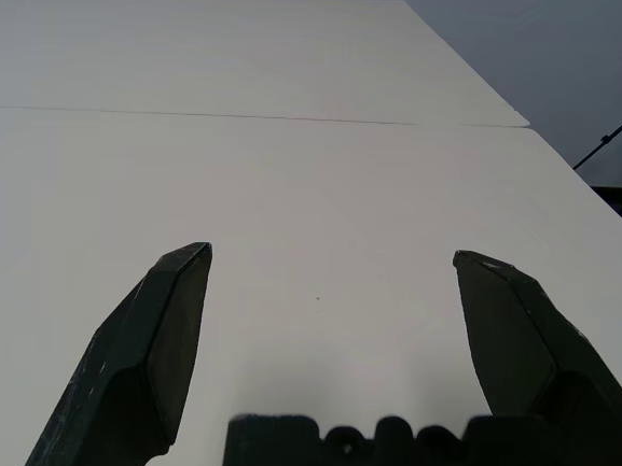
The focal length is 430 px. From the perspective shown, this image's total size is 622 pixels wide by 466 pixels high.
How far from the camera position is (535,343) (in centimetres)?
8.3

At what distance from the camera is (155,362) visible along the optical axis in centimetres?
7.7

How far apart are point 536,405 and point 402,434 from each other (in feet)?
0.115

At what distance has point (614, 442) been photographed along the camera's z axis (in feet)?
0.218

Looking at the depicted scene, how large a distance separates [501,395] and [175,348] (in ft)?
0.237

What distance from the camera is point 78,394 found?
0.066m

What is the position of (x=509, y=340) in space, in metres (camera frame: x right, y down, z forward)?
(0.043, 0.023, 0.092)

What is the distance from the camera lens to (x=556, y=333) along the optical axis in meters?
0.082

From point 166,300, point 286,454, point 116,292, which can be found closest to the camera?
point 286,454

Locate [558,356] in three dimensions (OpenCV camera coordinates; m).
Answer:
(0.045, 0.022, 0.077)

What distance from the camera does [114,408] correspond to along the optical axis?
69mm

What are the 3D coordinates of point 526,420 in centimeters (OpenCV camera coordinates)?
(3.2, 2.8, 6.3)

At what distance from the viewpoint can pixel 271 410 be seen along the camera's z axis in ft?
0.573

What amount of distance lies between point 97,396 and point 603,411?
81 millimetres

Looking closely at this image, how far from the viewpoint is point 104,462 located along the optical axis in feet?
0.213

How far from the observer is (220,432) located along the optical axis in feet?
0.543

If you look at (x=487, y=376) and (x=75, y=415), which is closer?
(x=75, y=415)

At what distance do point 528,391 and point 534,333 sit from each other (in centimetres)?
1.2

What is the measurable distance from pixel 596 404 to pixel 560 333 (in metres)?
0.015

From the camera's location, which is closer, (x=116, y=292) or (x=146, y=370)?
(x=146, y=370)

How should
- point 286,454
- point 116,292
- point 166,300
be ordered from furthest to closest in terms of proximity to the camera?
point 116,292, point 166,300, point 286,454

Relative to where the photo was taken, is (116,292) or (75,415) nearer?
(75,415)
